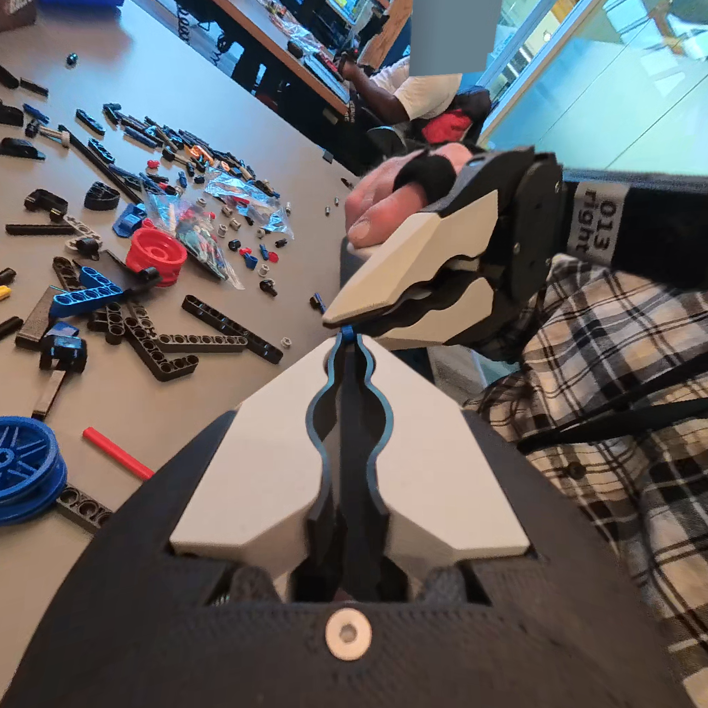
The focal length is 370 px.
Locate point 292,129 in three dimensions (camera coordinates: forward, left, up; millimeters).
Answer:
(642, 103, 369)

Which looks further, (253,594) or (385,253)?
(385,253)

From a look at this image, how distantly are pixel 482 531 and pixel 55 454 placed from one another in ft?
0.449

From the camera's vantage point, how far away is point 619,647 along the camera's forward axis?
49 millimetres

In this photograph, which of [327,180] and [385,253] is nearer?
[385,253]

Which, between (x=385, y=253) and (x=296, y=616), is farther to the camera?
(x=385, y=253)

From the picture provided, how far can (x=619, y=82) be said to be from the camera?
10.760 ft

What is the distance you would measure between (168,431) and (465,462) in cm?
15.4

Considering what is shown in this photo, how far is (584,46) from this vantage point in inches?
143.38

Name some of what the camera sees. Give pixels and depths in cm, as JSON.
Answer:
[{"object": "red wheel hub", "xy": [156, 254], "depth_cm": 23.5}, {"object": "grey table", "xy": [196, 413], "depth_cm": 19.5}]

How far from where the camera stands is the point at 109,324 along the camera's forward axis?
188mm

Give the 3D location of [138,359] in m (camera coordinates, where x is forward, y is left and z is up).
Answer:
(0.195, 0.114, -0.004)

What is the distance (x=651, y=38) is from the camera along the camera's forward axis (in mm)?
3279

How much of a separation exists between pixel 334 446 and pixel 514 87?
481.3 cm

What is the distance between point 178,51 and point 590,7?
4484 millimetres

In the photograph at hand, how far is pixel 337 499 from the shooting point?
214 mm

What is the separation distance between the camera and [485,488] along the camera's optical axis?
73 millimetres

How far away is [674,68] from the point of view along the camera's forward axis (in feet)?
9.919
